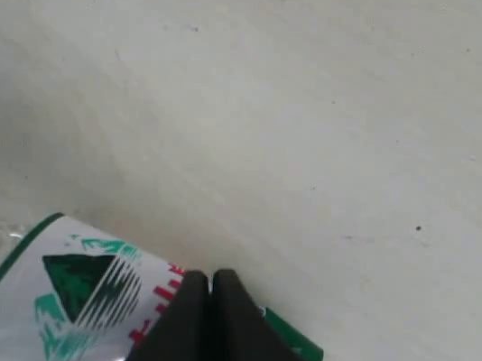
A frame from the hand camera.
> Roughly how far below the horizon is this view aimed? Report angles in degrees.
around 88°
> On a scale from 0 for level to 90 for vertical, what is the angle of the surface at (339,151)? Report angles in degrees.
around 0°
